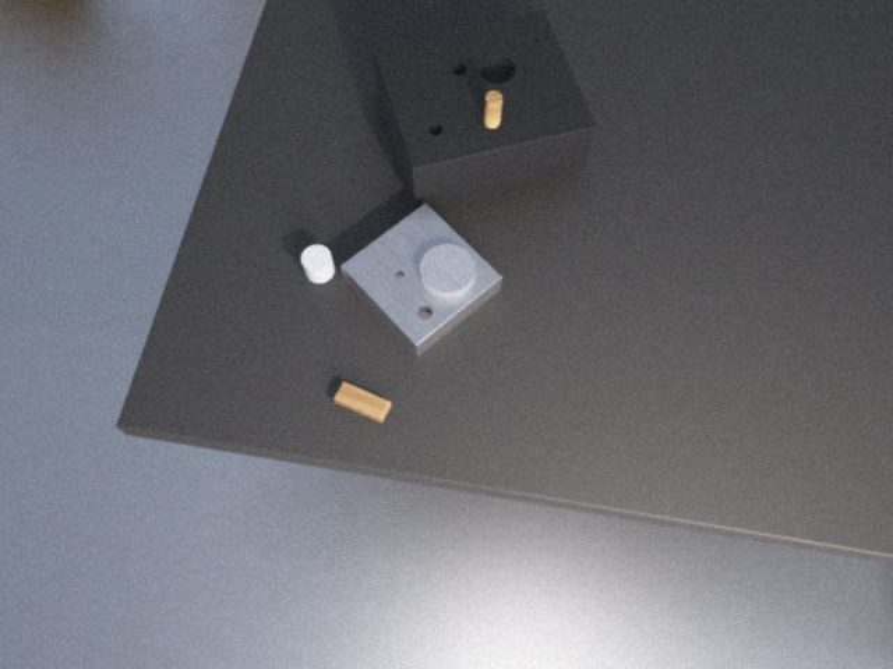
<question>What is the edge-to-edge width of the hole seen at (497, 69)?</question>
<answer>3.8 centimeters</answer>
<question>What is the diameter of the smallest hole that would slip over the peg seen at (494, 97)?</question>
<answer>1.6 centimeters</answer>
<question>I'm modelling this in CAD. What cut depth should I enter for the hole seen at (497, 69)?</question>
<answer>1.5 centimeters</answer>
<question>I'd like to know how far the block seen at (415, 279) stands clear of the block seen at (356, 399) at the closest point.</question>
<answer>5.4 centimeters</answer>
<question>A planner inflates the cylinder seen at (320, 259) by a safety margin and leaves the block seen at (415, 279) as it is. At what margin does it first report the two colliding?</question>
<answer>1.2 centimeters</answer>
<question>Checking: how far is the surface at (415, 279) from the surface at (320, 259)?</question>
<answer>9.5 centimeters</answer>
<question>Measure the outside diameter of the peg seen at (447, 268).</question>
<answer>5.2 centimeters</answer>
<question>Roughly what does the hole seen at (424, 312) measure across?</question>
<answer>1.4 centimeters</answer>
